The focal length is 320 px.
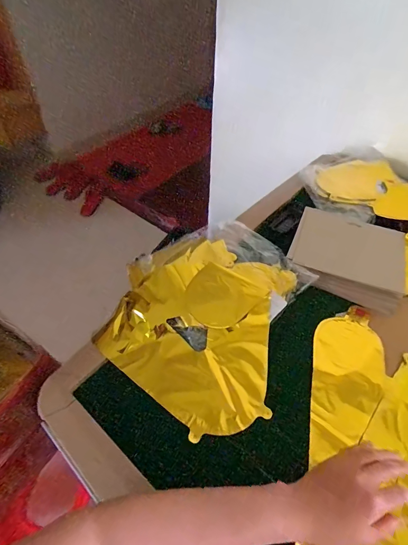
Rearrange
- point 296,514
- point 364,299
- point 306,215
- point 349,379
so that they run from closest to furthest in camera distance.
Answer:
point 296,514
point 349,379
point 364,299
point 306,215

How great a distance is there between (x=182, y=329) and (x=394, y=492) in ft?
1.09

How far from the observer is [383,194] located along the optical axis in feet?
2.47

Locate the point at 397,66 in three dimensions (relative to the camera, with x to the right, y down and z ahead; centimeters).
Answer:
(47.8, -50.8, 79.9)

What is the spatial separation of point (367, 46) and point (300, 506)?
982 millimetres

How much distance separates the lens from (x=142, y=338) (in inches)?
20.29

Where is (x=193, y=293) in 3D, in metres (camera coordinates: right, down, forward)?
(-0.018, 0.036, 0.549)

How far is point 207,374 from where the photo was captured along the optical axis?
19.34 inches

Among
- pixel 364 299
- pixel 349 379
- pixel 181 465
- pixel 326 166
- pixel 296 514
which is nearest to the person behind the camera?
pixel 296 514

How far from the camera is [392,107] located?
2.739ft

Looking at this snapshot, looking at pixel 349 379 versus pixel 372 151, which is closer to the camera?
pixel 349 379

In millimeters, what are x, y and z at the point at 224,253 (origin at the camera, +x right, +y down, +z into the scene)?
(39, -36, 609)

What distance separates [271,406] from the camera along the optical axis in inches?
18.42

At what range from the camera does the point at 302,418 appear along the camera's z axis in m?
0.46

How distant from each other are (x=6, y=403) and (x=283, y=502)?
0.40 metres

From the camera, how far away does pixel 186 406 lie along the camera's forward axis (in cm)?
46.0

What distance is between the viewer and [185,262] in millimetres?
570

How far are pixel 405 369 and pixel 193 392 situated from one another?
32.4cm

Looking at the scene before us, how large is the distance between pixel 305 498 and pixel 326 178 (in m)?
0.67

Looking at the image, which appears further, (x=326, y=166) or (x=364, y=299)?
(x=326, y=166)

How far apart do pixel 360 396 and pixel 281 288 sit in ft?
0.67

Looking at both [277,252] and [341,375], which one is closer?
[341,375]

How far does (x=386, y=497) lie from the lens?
1.105 ft
